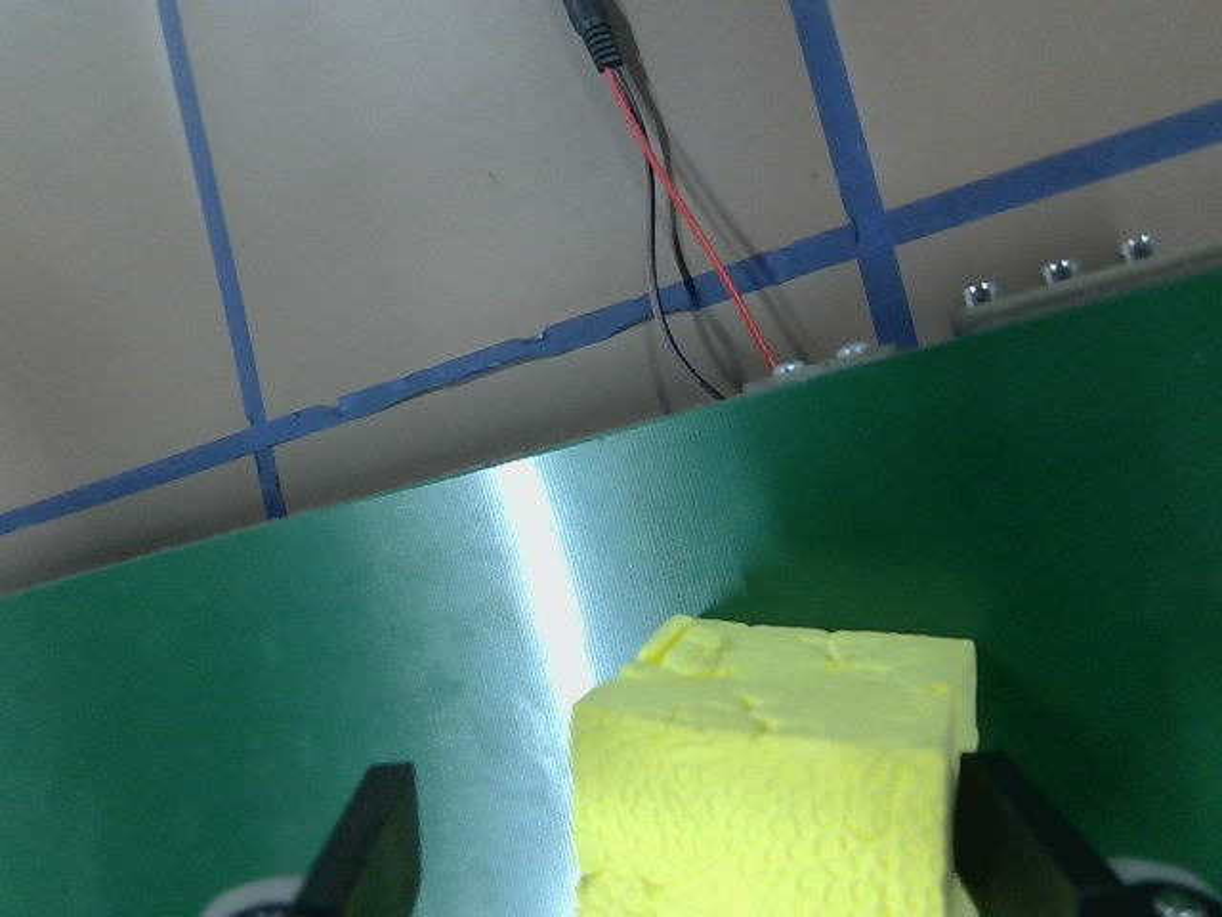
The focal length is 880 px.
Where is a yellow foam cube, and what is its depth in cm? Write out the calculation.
Pixel: (766, 768)
Opposite edges: (575, 767), (955, 767)
Span in pixels = 955 − 575 = 380 px
True span ≈ 5.9 cm
Distance = focal length × true span ÷ span in pixels = 880 × 5.9 ÷ 380 = 13.7 cm
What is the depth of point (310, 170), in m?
0.330
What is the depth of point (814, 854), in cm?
13.1
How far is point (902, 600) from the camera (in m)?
0.179
